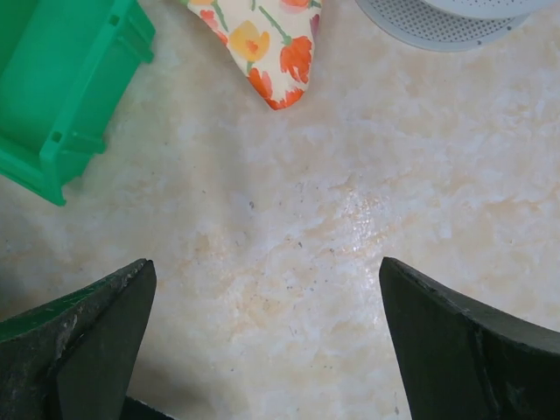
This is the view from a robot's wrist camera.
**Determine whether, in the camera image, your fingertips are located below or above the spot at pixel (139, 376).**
Above.

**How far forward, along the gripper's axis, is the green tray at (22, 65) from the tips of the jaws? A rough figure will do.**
Roughly 23 cm.

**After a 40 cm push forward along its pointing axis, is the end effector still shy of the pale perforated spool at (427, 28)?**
No.

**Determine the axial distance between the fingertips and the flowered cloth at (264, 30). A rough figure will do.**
Roughly 21 cm.

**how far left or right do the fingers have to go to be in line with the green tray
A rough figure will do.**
Left by 22 cm.

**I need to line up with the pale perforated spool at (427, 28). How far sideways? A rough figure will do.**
Right by 14 cm.

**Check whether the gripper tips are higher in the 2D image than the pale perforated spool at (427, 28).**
No.

